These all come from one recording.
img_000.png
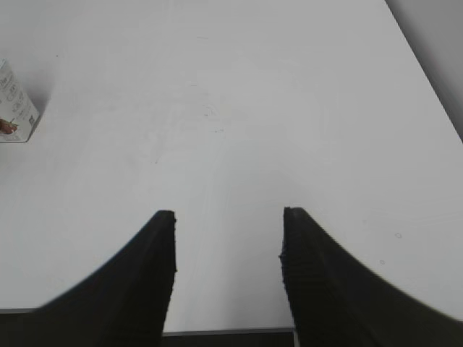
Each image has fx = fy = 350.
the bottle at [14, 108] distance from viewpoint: 0.422m.
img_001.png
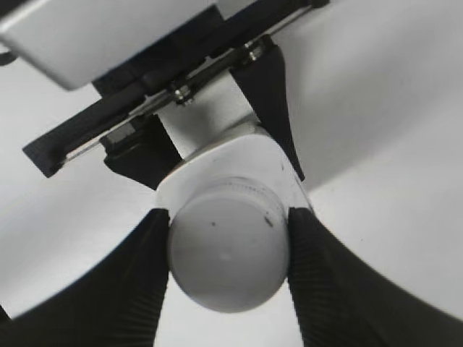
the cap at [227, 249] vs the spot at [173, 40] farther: The spot at [173, 40].
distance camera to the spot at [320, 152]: 0.217m.
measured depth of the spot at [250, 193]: 0.105m.
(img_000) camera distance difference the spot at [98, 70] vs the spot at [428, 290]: 0.187m.
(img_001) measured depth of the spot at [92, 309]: 0.067m.
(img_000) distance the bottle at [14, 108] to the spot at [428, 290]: 0.486m.
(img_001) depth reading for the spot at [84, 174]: 0.243m.
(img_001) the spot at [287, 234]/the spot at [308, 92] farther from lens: The spot at [308, 92].
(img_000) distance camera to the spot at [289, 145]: 0.441m.
